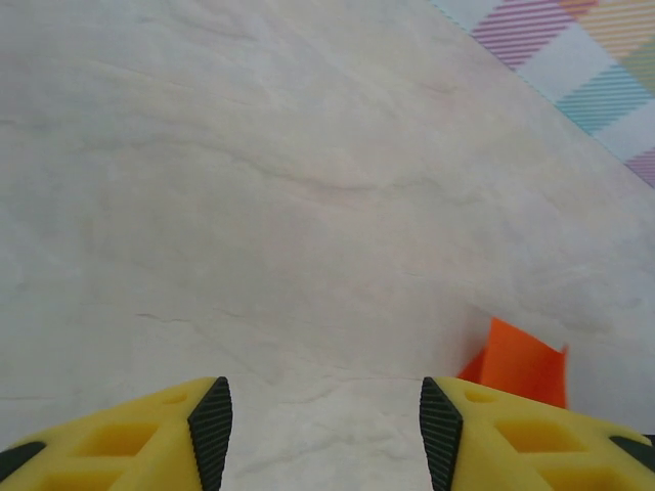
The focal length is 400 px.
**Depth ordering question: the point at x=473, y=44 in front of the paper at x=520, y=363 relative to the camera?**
No

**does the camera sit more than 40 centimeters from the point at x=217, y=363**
No

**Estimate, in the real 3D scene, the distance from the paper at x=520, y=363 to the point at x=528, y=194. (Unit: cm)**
22.4

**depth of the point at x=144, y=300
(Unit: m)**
0.218

